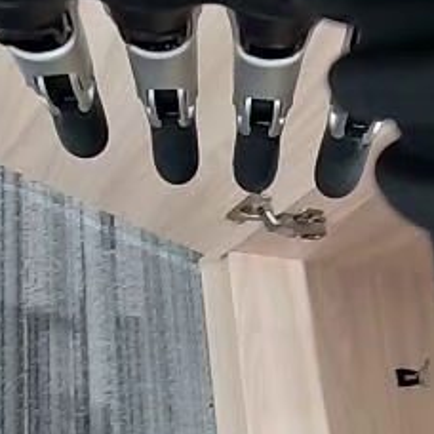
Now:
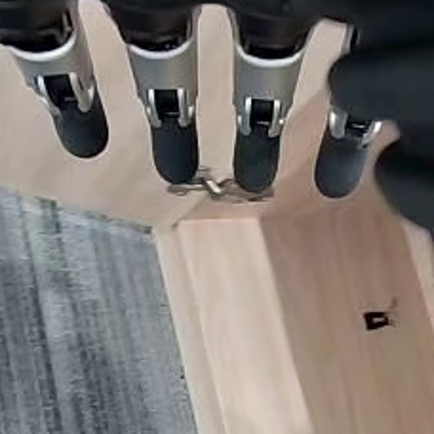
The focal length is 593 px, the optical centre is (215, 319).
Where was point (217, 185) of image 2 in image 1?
[274, 217]
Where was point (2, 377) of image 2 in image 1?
[41, 377]
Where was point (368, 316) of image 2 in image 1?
[400, 373]
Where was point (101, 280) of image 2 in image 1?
[146, 299]
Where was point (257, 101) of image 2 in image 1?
on the gripper
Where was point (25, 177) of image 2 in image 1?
[94, 190]
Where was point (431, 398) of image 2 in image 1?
out of view
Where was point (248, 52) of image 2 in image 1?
on the gripper
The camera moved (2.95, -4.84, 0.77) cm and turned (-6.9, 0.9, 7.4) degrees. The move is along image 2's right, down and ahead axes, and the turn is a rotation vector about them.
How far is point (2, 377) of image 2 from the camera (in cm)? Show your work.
Same point in image 1: (41, 377)
Lens distortion: small
Without the rotation = (41, 377) rotated by (6.9, -0.9, -7.4) degrees = (36, 328)
Parallax in y = 328 - 377 = -49 px
Pixels from centre = 328 - 319 = 9 px
Depth = (focal length * move down - pixels from centre * move ahead) / parallax = (593 * (-4.84) - 9 * 0.77) / (-49) = (-2870.12 - 6.93) / (-49) = -2877.05 / (-49) = 58.7 cm
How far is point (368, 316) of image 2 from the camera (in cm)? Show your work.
Same point in image 1: (400, 373)
Lens distortion: small
Without the rotation = (400, 373) rotated by (6.9, -0.9, -7.4) degrees = (390, 278)
Parallax in y = 278 - 316 = -38 px
Pixels from centre = 278 - 319 = -41 px
Depth = (focal length * move down - pixels from centre * move ahead) / parallax = (593 * (-4.84) - (-41) * 0.77) / (-38) = (-2870.12 - (-31.57)) / (-38) = -2838.55 / (-38) = 74.7 cm
